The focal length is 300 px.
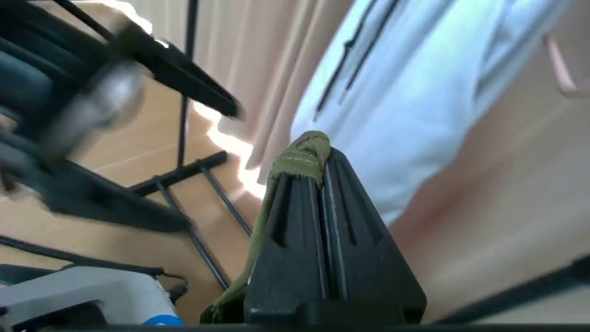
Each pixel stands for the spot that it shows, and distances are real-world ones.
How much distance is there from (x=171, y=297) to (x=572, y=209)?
79.3cm

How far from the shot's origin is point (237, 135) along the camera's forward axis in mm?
1121

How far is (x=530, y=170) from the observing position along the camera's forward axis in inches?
19.93

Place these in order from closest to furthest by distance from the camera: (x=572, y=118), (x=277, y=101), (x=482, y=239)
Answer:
(x=572, y=118), (x=482, y=239), (x=277, y=101)

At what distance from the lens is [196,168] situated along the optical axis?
1.05 m

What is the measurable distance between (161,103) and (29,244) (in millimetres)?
646

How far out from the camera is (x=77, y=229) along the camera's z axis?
32.92 inches

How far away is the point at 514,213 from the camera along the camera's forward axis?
555 millimetres

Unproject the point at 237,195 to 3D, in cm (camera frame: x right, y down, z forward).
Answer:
(-19.5, 10.0, 105.2)

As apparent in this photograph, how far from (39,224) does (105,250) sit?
7.57 inches

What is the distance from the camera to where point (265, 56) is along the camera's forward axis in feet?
2.64

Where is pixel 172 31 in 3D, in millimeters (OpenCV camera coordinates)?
(-464, -517, 1151)

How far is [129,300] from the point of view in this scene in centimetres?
60.8

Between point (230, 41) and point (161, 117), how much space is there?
1.412ft

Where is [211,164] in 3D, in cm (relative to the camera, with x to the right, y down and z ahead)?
(-29.7, -0.6, 109.3)

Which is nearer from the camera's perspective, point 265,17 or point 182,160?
point 265,17

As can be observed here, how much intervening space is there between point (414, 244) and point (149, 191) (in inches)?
31.61

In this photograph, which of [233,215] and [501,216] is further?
[233,215]

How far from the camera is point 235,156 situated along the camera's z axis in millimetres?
1139

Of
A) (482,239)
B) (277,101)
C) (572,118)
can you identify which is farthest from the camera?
(277,101)

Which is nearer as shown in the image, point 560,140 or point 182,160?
point 560,140

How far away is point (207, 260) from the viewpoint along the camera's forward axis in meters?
0.87

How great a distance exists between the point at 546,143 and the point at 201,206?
88.3 centimetres
